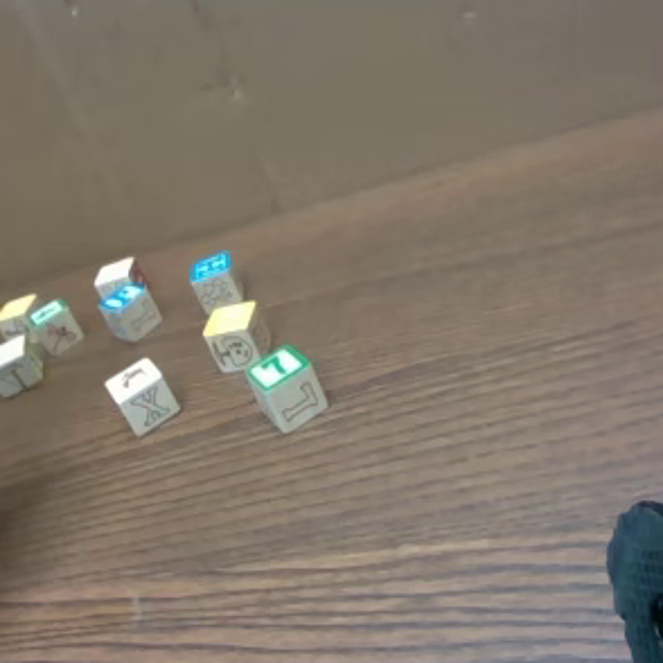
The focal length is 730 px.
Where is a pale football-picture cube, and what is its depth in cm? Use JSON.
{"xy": [138, 386], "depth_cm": 43.3}
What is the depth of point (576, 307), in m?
0.392
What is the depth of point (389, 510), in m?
0.323
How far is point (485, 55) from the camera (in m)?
0.557
